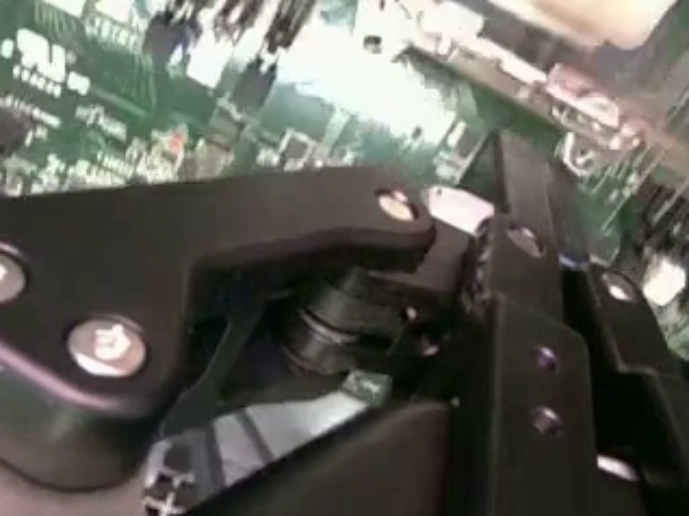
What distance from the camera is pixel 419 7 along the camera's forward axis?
0.602 feet

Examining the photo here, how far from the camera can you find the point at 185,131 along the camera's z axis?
0.210 m

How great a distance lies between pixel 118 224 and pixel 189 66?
4.72 inches

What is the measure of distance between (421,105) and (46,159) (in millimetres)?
93

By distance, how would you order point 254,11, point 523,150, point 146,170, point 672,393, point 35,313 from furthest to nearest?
point 146,170 → point 254,11 → point 523,150 → point 672,393 → point 35,313

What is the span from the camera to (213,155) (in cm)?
21.3

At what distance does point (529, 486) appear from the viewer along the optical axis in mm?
74

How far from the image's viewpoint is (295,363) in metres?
0.114

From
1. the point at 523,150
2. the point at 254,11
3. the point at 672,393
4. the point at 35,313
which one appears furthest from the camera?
the point at 254,11

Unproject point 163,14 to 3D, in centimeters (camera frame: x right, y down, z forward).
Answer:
(-4.0, -5.4, 19.5)

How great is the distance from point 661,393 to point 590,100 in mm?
106

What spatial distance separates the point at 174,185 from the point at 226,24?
0.105 m

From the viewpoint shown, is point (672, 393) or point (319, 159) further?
point (319, 159)

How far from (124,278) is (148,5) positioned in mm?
128

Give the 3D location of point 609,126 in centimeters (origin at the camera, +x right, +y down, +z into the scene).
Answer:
(6.2, -3.0, 19.3)

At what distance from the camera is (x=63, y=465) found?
72 mm

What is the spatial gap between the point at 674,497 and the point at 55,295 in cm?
6.3

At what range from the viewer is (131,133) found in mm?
212

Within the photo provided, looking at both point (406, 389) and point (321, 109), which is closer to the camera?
point (406, 389)

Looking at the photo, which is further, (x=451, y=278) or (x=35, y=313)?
(x=451, y=278)

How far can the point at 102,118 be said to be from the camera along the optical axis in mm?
211

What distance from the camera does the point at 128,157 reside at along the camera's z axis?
216 mm

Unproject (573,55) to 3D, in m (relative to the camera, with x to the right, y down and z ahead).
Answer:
(0.050, -0.045, 0.183)
